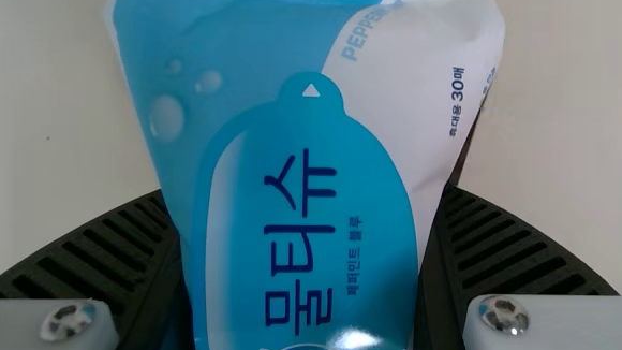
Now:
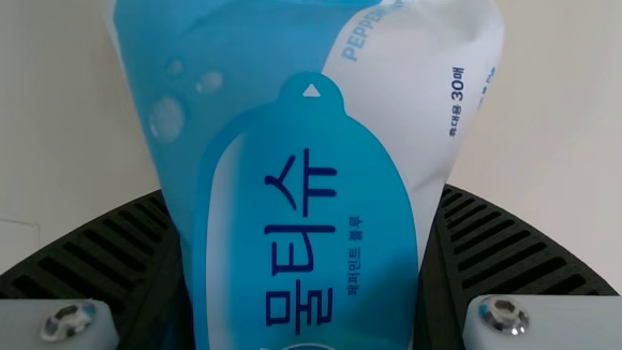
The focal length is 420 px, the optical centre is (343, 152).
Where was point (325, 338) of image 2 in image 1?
moved
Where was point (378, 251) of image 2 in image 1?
moved
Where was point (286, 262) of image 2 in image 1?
moved
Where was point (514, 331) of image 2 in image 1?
on the gripper
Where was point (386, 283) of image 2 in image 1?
moved
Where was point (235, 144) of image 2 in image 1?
moved
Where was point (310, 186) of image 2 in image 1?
moved
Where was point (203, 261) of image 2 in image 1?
moved
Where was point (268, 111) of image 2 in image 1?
moved
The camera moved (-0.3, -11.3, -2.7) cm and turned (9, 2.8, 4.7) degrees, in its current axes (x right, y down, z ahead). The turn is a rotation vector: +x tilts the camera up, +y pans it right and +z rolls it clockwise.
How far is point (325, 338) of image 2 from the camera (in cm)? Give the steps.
Same point in image 1: it moved, so can't triangulate
Depth ~ 8.7 cm
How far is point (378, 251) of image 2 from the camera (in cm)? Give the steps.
Same point in image 1: it moved, so can't triangulate
Depth ~ 8.6 cm
